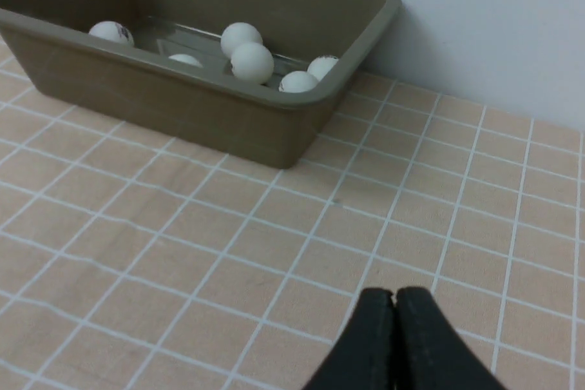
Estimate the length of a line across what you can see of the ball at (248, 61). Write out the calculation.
Actual size ≈ 3.9 cm
Endpoints: (231, 57), (274, 67)
Size in the image = sqrt((274 - 231)^2 + (67 - 57)^2) = 44 px
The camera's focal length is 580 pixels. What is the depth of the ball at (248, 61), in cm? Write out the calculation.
Distance = focal length * actual size / size in the image = 580 * 3.9 / 44 = 51.4 cm
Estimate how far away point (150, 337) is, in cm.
34.5
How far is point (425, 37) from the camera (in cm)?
57.7
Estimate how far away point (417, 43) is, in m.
0.585
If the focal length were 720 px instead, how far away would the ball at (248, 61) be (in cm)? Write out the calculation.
Distance = focal length * actual size / size in the image = 720 * 3.9 / 44 = 63.8 cm
